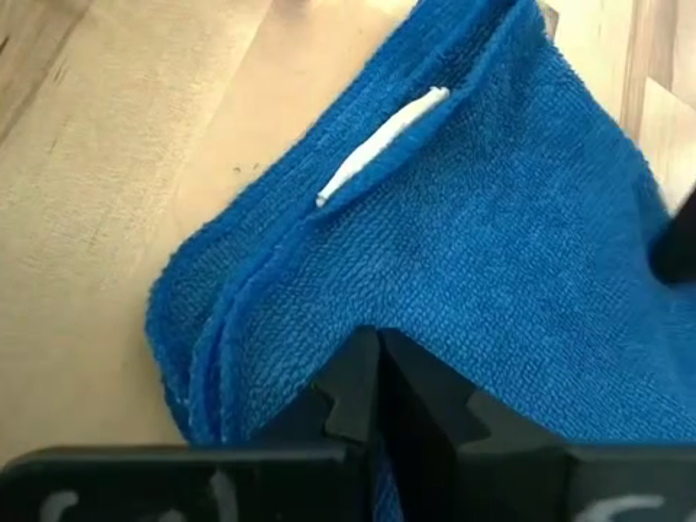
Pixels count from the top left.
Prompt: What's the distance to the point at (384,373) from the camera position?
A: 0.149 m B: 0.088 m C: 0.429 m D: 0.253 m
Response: B: 0.088 m

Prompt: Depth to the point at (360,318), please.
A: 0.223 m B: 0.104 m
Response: B: 0.104 m

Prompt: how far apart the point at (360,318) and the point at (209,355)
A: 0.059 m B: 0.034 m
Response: B: 0.034 m

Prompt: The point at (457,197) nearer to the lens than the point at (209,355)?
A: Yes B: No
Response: B: No

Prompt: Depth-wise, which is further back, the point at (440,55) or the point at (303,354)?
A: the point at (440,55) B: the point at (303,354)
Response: A: the point at (440,55)

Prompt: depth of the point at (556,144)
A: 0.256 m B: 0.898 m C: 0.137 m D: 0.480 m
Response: C: 0.137 m

